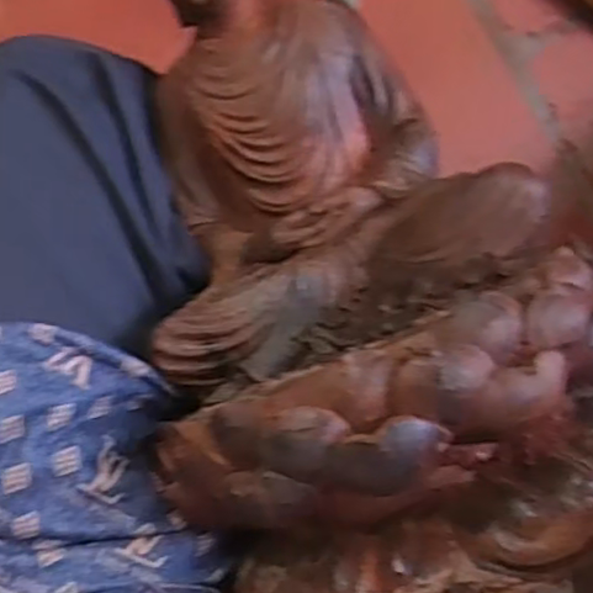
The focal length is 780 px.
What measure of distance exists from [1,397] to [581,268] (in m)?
0.26

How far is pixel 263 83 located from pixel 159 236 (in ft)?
0.31

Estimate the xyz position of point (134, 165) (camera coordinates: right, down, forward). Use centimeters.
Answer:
(-8.6, -6.8, 41.8)

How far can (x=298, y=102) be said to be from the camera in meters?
0.41

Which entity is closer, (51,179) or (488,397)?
(488,397)

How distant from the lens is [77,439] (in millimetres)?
344

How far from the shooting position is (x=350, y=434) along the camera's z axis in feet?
0.98

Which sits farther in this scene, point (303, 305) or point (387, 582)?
point (303, 305)

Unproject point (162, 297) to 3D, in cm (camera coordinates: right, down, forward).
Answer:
(-7.1, 0.1, 41.1)

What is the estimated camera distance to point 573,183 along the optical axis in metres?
0.66

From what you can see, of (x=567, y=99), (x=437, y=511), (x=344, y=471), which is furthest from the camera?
(x=567, y=99)

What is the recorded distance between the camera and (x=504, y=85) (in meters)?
0.66

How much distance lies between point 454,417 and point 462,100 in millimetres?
442

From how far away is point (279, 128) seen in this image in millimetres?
412

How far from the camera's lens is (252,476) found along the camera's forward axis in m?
0.31

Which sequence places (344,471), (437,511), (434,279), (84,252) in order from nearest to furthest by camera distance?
(344,471)
(437,511)
(434,279)
(84,252)

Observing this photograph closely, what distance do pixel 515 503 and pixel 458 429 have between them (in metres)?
0.04

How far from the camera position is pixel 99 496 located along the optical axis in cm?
34.3

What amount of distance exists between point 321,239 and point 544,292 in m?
0.11

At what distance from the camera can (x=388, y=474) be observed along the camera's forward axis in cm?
29.0

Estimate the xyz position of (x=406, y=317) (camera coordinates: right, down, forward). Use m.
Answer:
(0.047, 0.010, 0.346)

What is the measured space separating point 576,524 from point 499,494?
32 mm
